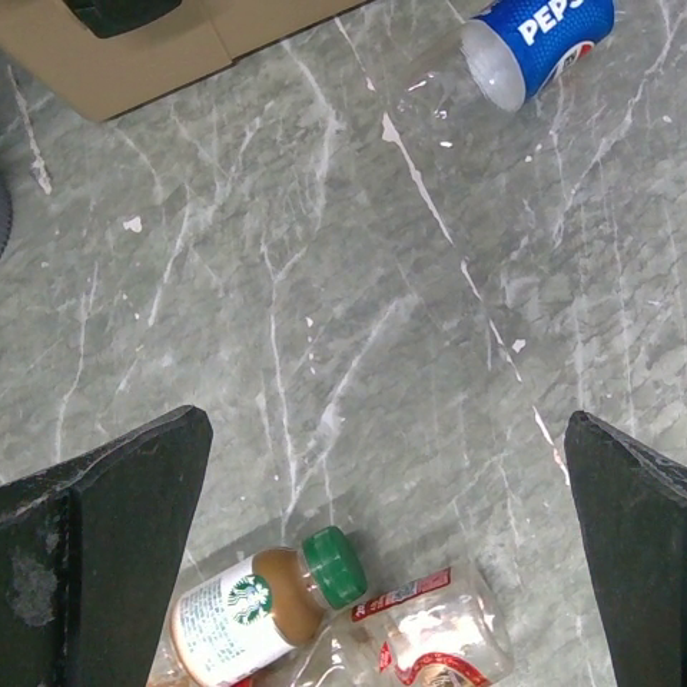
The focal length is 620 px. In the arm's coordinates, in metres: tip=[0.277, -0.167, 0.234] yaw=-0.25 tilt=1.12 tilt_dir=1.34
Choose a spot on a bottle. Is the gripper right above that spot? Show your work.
Bottle: pixel (254, 611)
Where the gripper would land: (412, 464)
Error right in the picture ≈ -0.076 m
Error up in the picture ≈ -0.075 m
Picture right, in the arm's axes = (cos(yaw), sin(yaw)) = (cos(-0.25), sin(-0.25)) = (0.969, -0.247)
Picture up, in the arm's axes = (-sin(yaw), cos(yaw)) = (0.247, 0.969)
Move = error right × picture right + error up × picture up = -0.076 × (0.969, -0.247) + (-0.075) × (0.247, 0.969) = (-0.092, -0.054) m
Target = tip + move = (0.277, -0.167) + (-0.092, -0.054) = (0.185, -0.221) m
Length of the move = √((-0.092)² + (-0.054)²) = 0.107 m
Lined up (within 0.02 m)? 0.107 ≥ 0.02, so no
